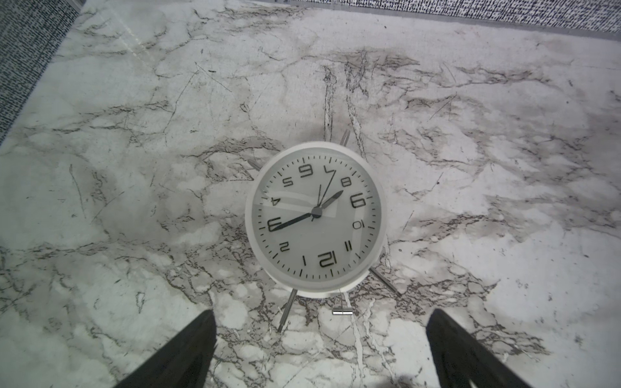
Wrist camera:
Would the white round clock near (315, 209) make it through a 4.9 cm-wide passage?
nope
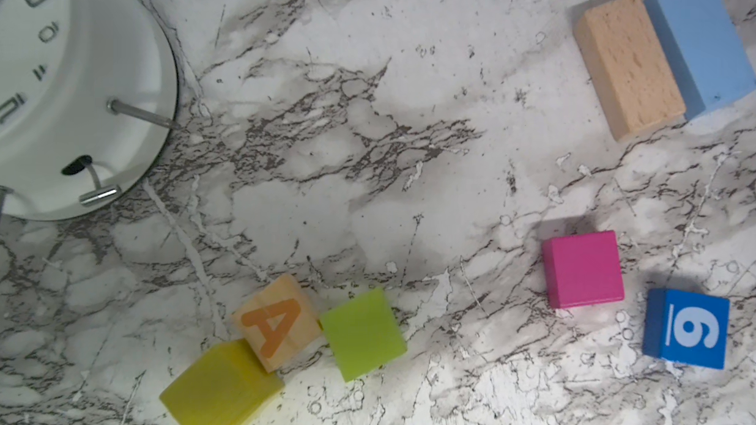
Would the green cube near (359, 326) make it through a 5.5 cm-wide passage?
yep
